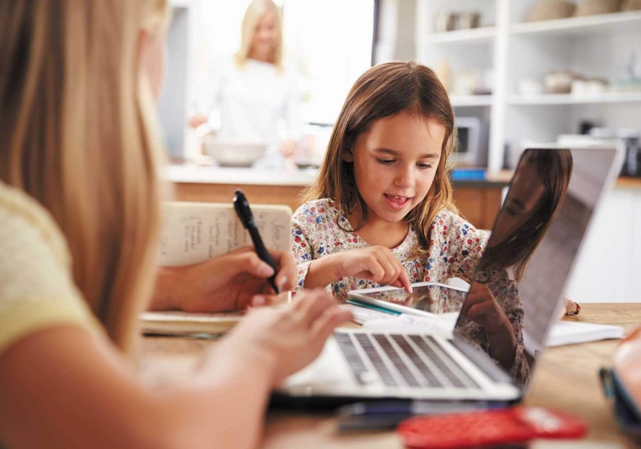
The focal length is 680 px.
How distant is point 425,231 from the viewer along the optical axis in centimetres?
158

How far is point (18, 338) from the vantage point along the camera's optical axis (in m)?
0.38

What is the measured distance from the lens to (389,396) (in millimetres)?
560

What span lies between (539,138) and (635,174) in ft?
3.46

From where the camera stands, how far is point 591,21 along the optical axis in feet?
12.8

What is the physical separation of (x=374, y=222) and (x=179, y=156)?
3.62 meters

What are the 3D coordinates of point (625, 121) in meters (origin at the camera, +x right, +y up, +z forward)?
(1.82, 0.62, 4.09)

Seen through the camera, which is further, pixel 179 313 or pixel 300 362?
pixel 179 313

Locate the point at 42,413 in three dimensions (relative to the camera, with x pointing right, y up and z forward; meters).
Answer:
(-0.15, -0.10, 0.37)

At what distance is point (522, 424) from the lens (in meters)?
0.51

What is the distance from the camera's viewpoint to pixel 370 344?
2.44 feet

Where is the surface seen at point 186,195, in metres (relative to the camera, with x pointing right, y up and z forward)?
(-0.49, 0.11, 2.52)

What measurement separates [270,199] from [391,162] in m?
1.07

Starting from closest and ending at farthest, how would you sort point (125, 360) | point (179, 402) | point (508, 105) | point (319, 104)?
point (179, 402)
point (125, 360)
point (508, 105)
point (319, 104)

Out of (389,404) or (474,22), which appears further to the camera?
(474,22)

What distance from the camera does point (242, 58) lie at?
151 inches

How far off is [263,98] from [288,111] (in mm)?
188

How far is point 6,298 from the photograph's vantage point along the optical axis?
1.29 feet

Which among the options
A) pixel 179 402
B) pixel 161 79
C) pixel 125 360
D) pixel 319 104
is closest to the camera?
pixel 179 402

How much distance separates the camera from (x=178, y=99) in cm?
492

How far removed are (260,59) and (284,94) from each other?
24 centimetres

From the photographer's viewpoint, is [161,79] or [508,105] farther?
[508,105]

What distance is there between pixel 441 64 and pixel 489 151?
682 millimetres
